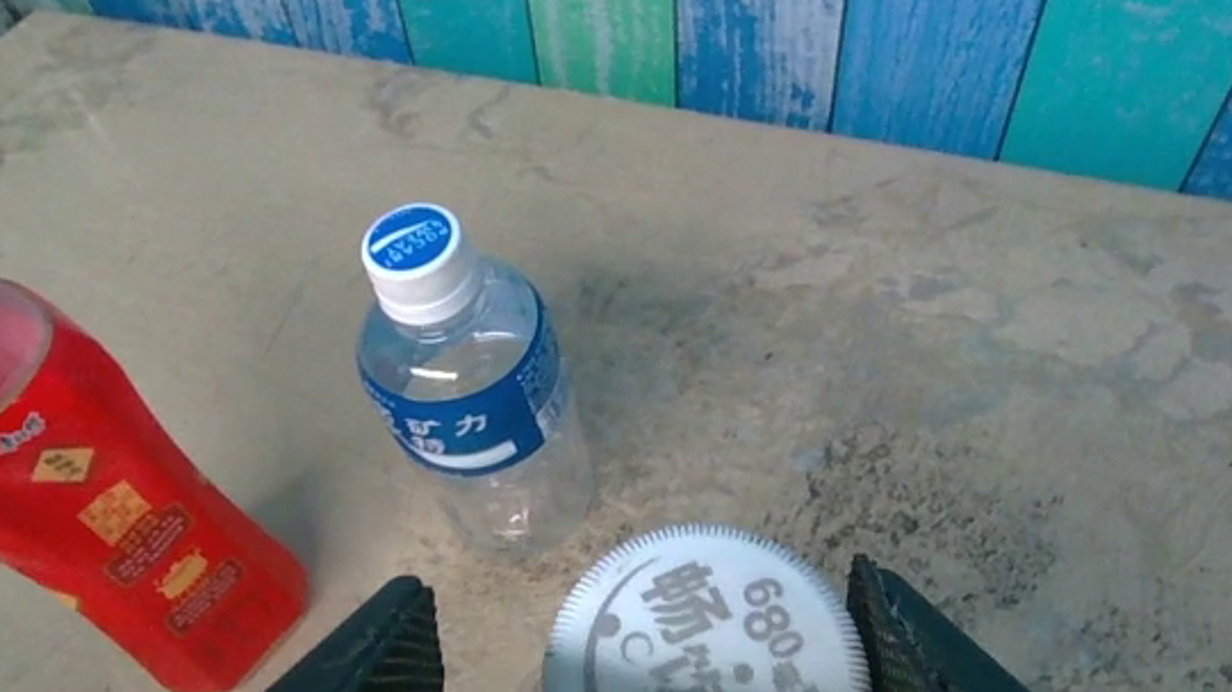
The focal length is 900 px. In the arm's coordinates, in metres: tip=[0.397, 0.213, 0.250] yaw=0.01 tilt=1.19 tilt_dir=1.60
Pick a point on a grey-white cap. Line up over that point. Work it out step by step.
Grey-white cap: at (707, 686)
Going straight down, the gripper lands at: (640, 619)
Offset right in the picture ≈ 0.007 m
Offset up in the picture ≈ -0.009 m
Picture right, in the arm's axes = (cos(yaw), sin(yaw)) = (cos(0.01), sin(0.01)) = (1.000, 0.010)
Picture up, in the arm's axes = (-sin(yaw), cos(yaw)) = (-0.010, 1.000)
Move = offset right × picture right + offset up × picture up = 0.007 × (1.000, 0.010) + (-0.009) × (-0.010, 1.000) = (0.007, -0.009) m
Target = tip + move = (0.397, 0.213) + (0.007, -0.009) = (0.404, 0.204) m
Length of the move = √(0.007² + (-0.009)²) = 0.011 m
Lined up before the move (within 0.02 m)? 0.011 < 0.02, so yes
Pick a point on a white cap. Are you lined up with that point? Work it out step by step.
White cap: at (413, 246)
Going straight down, the gripper lands at: (640, 619)
Offset right in the picture ≈ -0.070 m
Offset up in the picture ≈ 0.142 m
Picture right, in the arm's axes = (cos(yaw), sin(yaw)) = (cos(0.01), sin(0.01)) = (1.000, 0.010)
Picture up, in the arm's axes = (-sin(yaw), cos(yaw)) = (-0.010, 1.000)
Move = offset right × picture right + offset up × picture up = -0.070 × (1.000, 0.010) + 0.142 × (-0.010, 1.000) = (-0.071, 0.141) m
Target = tip + move = (0.397, 0.213) + (-0.071, 0.141) = (0.326, 0.354) m
Length of the move = √((-0.071)² + 0.141²) = 0.158 m
Lined up (within 0.02 m)? 0.158 ≥ 0.02, so no
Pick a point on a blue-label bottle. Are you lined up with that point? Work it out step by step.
Blue-label bottle: at (467, 390)
Going straight down, the gripper lands at: (640, 619)
Offset right in the picture ≈ -0.061 m
Offset up in the picture ≈ 0.123 m
Picture right, in the arm's axes = (cos(yaw), sin(yaw)) = (cos(0.01), sin(0.01)) = (1.000, 0.010)
Picture up, in the arm's axes = (-sin(yaw), cos(yaw)) = (-0.010, 1.000)
Move = offset right × picture right + offset up × picture up = -0.061 × (1.000, 0.010) + 0.123 × (-0.010, 1.000) = (-0.062, 0.122) m
Target = tip + move = (0.397, 0.213) + (-0.062, 0.122) = (0.335, 0.335) m
Length of the move = √((-0.062)² + 0.122²) = 0.137 m
Lined up (within 0.02 m)? 0.137 ≥ 0.02, so no
